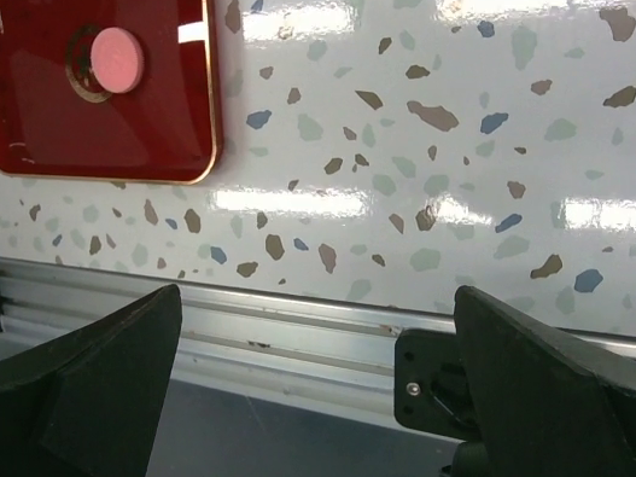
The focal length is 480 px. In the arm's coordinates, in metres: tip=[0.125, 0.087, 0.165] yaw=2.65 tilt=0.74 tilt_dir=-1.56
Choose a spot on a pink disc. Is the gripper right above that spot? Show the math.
Pink disc: at (116, 51)
Spot straight below the gripper: (423, 211)
Offset right in the image ≈ -0.219 m
Offset up in the image ≈ 0.103 m
Image right, in the arm's axes = (cos(yaw), sin(yaw)) = (cos(2.65), sin(2.65)) = (-0.882, 0.472)
Image up, in the arm's axes = (-sin(yaw), cos(yaw)) = (-0.472, -0.882)
Move = offset right × image right + offset up × image up = -0.219 × (-0.882, 0.472) + 0.103 × (-0.472, -0.882) = (0.145, -0.194) m
Target = tip + move = (0.125, 0.087) + (0.145, -0.194) = (0.270, -0.107) m
Distance to move = √(0.145² + (-0.194)²) = 0.242 m
Lined up (within 0.02 m)? 0.242 ≥ 0.02, so no
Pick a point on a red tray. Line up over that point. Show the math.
Red tray: at (30, 4)
Spot straight below the gripper: (423, 211)
Offset right in the image ≈ -0.308 m
Offset up in the image ≈ 0.143 m
Image right, in the arm's axes = (cos(yaw), sin(yaw)) = (cos(2.65), sin(2.65)) = (-0.882, 0.472)
Image up, in the arm's axes = (-sin(yaw), cos(yaw)) = (-0.472, -0.882)
Move = offset right × image right + offset up × image up = -0.308 × (-0.882, 0.472) + 0.143 × (-0.472, -0.882) = (0.204, -0.272) m
Target = tip + move = (0.125, 0.087) + (0.204, -0.272) = (0.329, -0.185) m
Distance to move = √(0.204² + (-0.272)²) = 0.340 m
Lined up before the move (within 0.02 m)? 0.340 ≥ 0.02, so no
